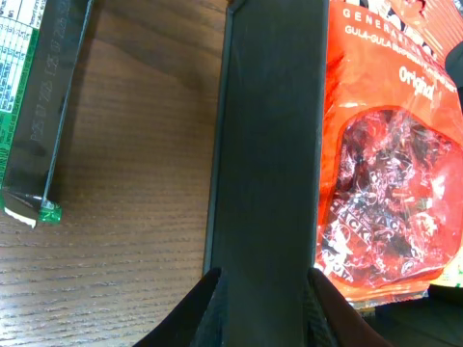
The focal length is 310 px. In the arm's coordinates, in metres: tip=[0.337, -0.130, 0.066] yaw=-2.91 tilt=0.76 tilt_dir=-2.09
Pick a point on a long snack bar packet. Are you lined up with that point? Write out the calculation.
Long snack bar packet: pixel (4, 152)
Going straight down, the gripper lands at: (177, 249)
Offset right in the image ≈ -0.070 m
Offset up in the image ≈ 0.041 m
Image right, in the arm's axes = (cos(yaw), sin(yaw)) = (cos(-2.91), sin(-2.91)) = (-0.973, -0.230)
Image up, in the arm's axes = (-sin(yaw), cos(yaw)) = (0.230, -0.973)
Move = offset right × image right + offset up × image up = -0.070 × (-0.973, -0.230) + 0.041 × (0.230, -0.973) = (0.078, -0.024) m
Goal = tip + move = (0.337, -0.130) + (0.078, -0.024) = (0.415, -0.154) m
Distance to move = √(0.078² + (-0.024)²) = 0.082 m
Lined up (within 0.02 m)? 0.082 ≥ 0.02, so no
